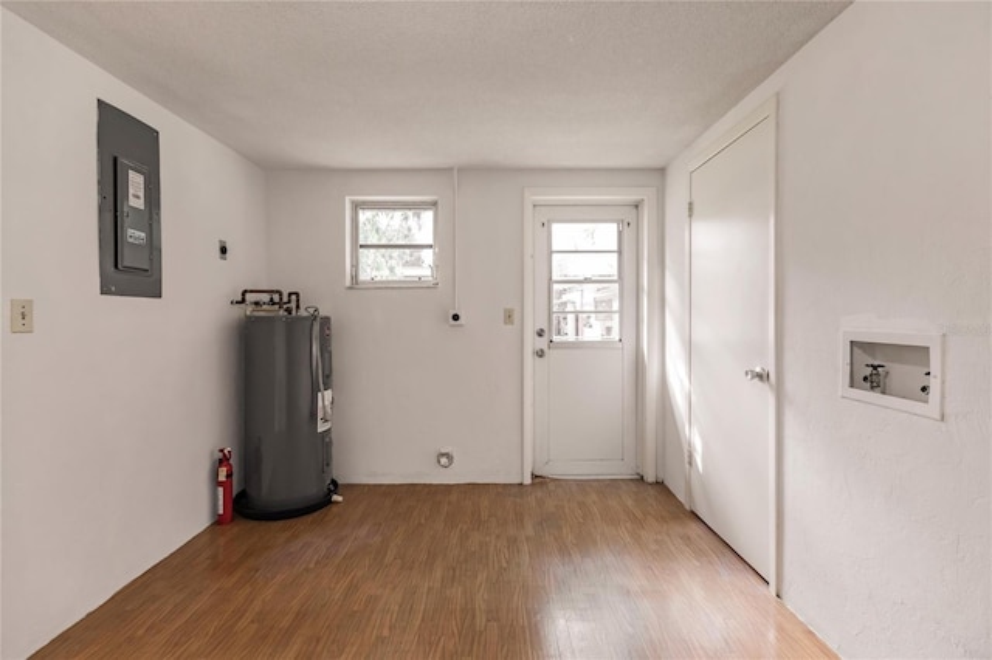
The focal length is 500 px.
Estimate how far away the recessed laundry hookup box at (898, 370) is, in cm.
160.4
